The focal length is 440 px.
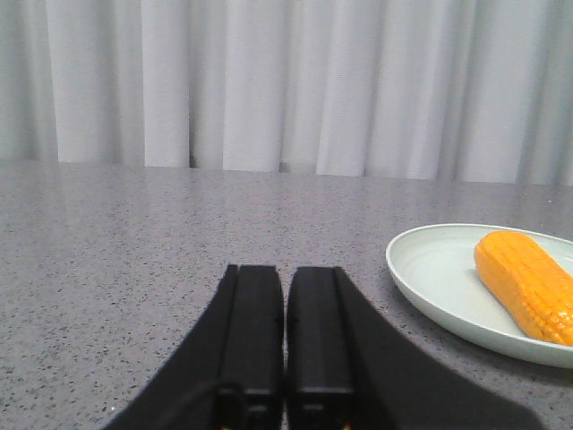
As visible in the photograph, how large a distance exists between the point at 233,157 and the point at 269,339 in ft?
2.117

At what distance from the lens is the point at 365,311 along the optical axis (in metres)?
0.090

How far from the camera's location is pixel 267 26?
0.655 m

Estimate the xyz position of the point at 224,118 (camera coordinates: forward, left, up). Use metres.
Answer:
(0.701, 0.101, 0.122)

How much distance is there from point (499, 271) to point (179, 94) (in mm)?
540

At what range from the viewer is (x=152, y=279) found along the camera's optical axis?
14.15 inches

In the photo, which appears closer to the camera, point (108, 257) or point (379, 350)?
point (379, 350)

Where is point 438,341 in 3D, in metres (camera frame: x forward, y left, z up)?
(0.290, -0.099, -0.096)

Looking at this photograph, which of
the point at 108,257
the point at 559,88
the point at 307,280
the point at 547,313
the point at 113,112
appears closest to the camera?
the point at 307,280

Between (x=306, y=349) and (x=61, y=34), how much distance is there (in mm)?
733

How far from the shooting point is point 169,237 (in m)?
0.447

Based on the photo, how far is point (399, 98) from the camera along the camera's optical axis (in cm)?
68.1

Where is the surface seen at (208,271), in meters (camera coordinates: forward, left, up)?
(0.375, 0.067, -0.065)

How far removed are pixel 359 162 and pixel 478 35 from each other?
10.02 inches

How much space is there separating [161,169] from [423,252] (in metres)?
0.468

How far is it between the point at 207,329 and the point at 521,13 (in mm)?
708

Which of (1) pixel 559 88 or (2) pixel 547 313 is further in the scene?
(1) pixel 559 88

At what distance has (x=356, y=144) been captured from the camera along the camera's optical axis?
707 mm

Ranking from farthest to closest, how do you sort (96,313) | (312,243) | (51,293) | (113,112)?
1. (113,112)
2. (312,243)
3. (51,293)
4. (96,313)

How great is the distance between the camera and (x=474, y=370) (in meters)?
0.263

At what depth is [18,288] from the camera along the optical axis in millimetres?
340

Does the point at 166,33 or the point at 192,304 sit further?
the point at 166,33

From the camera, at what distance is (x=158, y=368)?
25.4 centimetres
